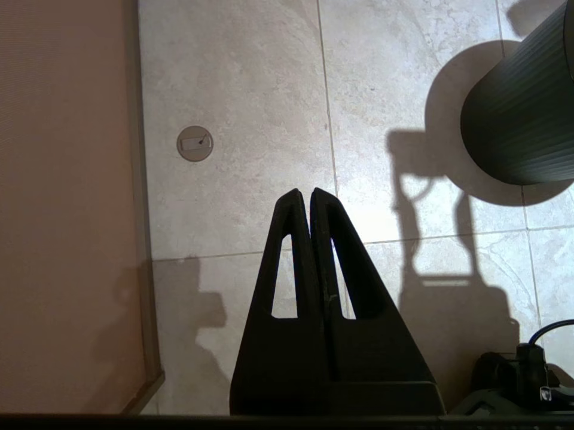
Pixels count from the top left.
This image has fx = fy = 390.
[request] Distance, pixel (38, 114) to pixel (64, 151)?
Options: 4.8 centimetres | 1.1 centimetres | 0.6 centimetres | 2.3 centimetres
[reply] 4.8 centimetres
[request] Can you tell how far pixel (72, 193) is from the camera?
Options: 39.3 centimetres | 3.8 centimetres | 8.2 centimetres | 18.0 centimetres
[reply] 39.3 centimetres
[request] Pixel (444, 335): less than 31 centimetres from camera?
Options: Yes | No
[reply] No
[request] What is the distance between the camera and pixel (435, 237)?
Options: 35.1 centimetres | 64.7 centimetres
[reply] 64.7 centimetres
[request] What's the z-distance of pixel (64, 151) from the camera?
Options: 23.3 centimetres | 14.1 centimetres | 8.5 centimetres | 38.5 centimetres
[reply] 38.5 centimetres
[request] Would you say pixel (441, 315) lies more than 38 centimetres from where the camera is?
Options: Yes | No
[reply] Yes
